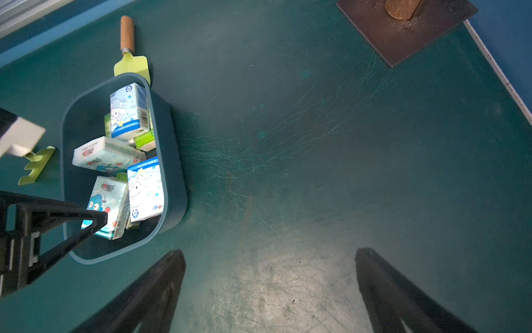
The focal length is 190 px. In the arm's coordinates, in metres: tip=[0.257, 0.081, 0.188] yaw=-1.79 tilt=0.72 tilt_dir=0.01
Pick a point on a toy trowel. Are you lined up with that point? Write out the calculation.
Toy trowel: at (132, 64)
Going straight down, the gripper lands at: (291, 227)
Error right in the image ≈ -0.309 m
Error up in the image ≈ 0.280 m
Image right, in the arm's axes = (cos(yaw), sin(yaw)) = (cos(-1.79), sin(-1.79)) = (-0.217, -0.976)
Image up, in the arm's axes = (-sin(yaw), cos(yaw)) = (0.976, -0.217)
Move = error right × image right + error up × image up = -0.309 × (-0.217, -0.976) + 0.280 × (0.976, -0.217) = (0.340, 0.241) m
Goal = tip + move = (0.257, 0.081) + (0.340, 0.241) = (0.597, 0.322) m
Length of the move = √(0.340² + 0.241²) = 0.417 m
Lined up (within 0.02 m)? 0.417 ≥ 0.02, so no
